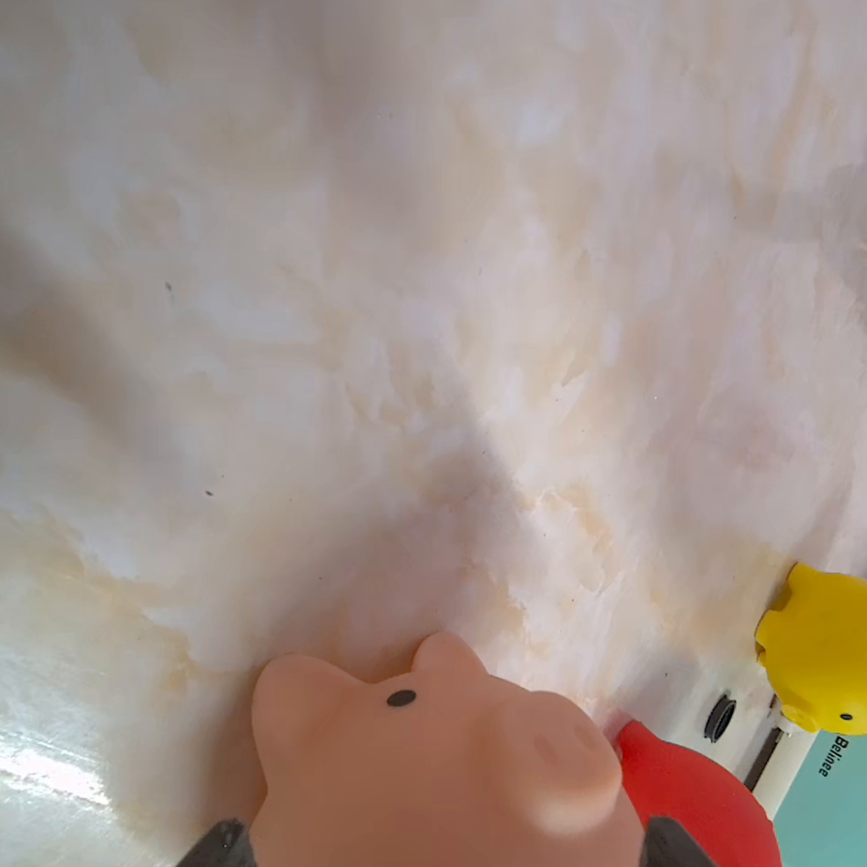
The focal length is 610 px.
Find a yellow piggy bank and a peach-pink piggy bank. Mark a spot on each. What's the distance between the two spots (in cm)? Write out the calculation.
Yellow piggy bank: pixel (841, 642), depth ≈ 44.6 cm
Peach-pink piggy bank: pixel (446, 836), depth ≈ 11.8 cm
Gap across the image ≈ 29.5 cm
Depth gap = 44.6 - 11.8 = 32.8 cm
Total distance = √(gap across the image² + depth gap²) = √(29.5² + 32.8²) = 44.1 cm
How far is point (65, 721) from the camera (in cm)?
13.1
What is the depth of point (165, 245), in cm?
11.2
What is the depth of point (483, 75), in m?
0.144
